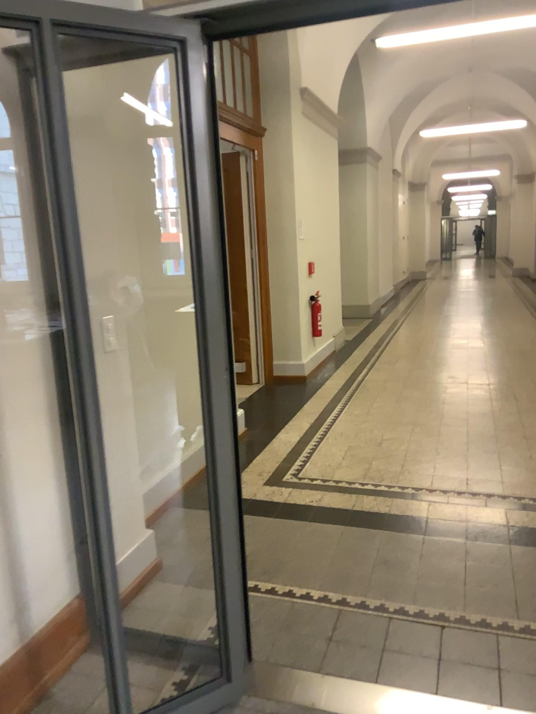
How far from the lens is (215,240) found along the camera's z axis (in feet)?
5.61

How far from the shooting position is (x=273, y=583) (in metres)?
2.61

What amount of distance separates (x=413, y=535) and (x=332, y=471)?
0.95 m

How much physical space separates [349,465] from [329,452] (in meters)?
0.29

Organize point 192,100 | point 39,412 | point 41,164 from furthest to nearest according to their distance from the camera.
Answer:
1. point 39,412
2. point 192,100
3. point 41,164

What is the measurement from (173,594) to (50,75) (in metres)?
1.53

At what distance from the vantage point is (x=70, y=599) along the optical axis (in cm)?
201

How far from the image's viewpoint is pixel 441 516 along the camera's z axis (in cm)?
316

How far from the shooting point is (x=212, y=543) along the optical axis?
6.22 ft

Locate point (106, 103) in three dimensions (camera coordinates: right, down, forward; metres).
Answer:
(-0.61, -0.93, 2.22)

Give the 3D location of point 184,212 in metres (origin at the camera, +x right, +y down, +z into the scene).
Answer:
(-0.23, -0.39, 1.67)

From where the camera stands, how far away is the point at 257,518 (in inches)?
128

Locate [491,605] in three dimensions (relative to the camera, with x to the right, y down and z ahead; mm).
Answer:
(906, 1035, 2381)

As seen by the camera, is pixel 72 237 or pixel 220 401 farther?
pixel 220 401

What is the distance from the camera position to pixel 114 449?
5.46 feet

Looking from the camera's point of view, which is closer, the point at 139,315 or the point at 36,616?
the point at 139,315

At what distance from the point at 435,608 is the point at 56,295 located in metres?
1.91

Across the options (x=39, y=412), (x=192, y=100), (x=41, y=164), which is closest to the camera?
(x=41, y=164)

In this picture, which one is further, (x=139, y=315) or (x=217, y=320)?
(x=217, y=320)

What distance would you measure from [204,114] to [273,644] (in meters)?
1.87

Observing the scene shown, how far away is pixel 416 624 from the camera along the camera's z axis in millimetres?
2295

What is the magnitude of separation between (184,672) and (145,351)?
1.19m

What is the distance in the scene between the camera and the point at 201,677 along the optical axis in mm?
2045
